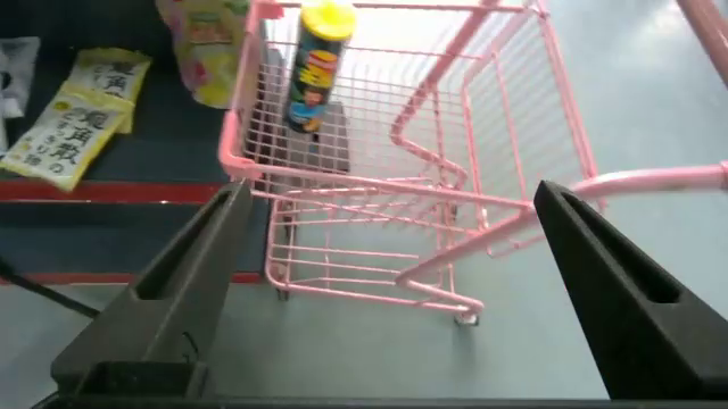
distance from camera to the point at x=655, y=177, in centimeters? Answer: Roughly 35.7 centimeters
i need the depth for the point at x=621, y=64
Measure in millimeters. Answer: Roughly 1825 millimeters
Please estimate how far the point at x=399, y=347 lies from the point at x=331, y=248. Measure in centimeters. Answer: Roughly 36.4 centimeters
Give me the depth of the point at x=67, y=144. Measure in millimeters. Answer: Roughly 628 millimeters
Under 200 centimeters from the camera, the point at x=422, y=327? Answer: Yes
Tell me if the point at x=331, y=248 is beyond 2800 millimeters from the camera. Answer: No
